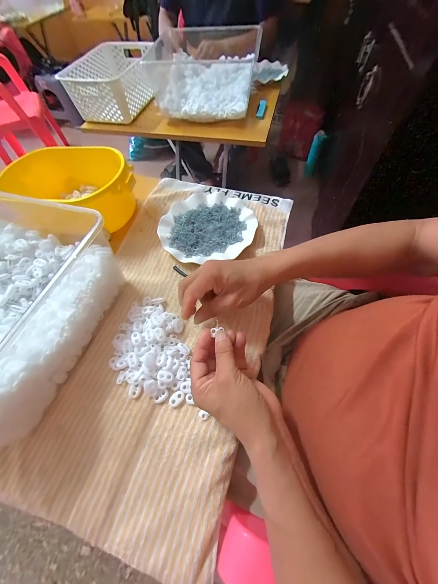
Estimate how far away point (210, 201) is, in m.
0.43
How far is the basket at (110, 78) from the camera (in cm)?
71.9
